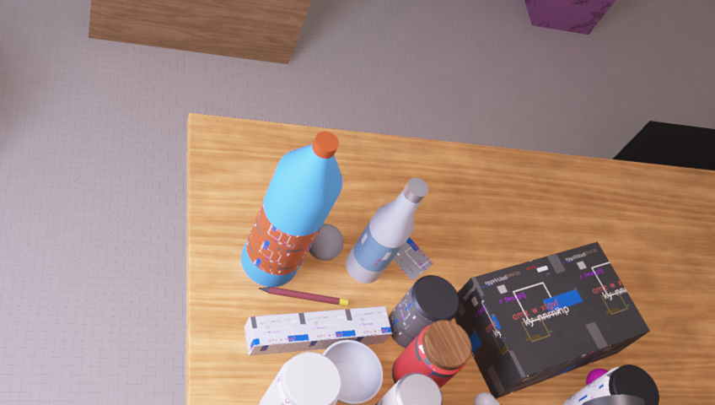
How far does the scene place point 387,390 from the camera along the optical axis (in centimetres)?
120.4

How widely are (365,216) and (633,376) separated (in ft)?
1.552

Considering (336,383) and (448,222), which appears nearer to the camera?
(336,383)

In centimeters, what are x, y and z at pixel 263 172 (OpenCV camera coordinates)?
(-15.1, -4.8, 133.7)

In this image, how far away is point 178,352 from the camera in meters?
2.095

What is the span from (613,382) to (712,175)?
2.290ft

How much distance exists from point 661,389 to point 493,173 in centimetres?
45.7

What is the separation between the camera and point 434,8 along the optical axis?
3.095 m

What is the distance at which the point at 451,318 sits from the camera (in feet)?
3.852

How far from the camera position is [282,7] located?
8.184 feet

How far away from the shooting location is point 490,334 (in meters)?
1.225

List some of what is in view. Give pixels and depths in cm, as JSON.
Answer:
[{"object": "ball", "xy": [327, 243], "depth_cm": 124.2}, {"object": "bowl", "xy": [356, 371], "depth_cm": 119.9}]

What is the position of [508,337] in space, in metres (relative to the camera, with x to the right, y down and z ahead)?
(0.218, 0.195, 1.205)

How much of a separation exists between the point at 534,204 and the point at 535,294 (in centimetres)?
26.4

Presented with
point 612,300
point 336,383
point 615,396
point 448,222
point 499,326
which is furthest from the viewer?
point 448,222

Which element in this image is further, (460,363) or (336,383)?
(460,363)

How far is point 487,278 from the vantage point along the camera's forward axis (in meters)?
1.249

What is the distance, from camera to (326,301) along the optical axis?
1241 millimetres
